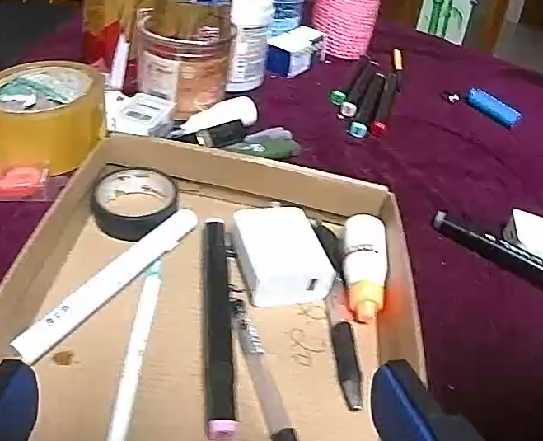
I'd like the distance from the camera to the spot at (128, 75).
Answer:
45.3 centimeters
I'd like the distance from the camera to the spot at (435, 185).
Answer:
43.6 centimeters
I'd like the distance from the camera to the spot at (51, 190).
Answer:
34.2 centimeters
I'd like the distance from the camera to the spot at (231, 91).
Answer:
49.4 centimeters
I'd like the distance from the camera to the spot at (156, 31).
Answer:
38.8 centimeters
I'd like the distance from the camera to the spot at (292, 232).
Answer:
30.9 centimeters
